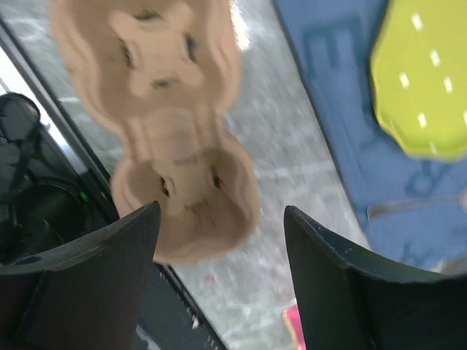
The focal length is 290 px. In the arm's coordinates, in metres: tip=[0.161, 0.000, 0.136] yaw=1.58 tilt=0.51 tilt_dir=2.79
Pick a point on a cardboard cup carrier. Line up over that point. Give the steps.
Cardboard cup carrier: at (171, 138)
Where the gripper would land: (202, 149)
Gap right in the image ~ -0.025 m
Gap up in the image ~ 0.021 m
Image right, in the arm's axes = (cos(yaw), sin(yaw)) = (cos(1.58), sin(1.58)) = (-0.009, 1.000)
Image up, in the arm's axes = (-sin(yaw), cos(yaw)) = (-1.000, -0.009)
Move = gap right * image right + gap up * image up = -0.025 * (-0.009, 1.000) + 0.021 * (-1.000, -0.009) = (-0.021, -0.025) m
New position = tip + move = (0.161, 0.000) + (-0.021, -0.025) = (0.140, -0.025) m
Length of the move = sqrt((-0.021)**2 + (-0.025)**2) = 0.033 m
Lined up before the move (within 0.02 m)? 0.033 >= 0.02, so no
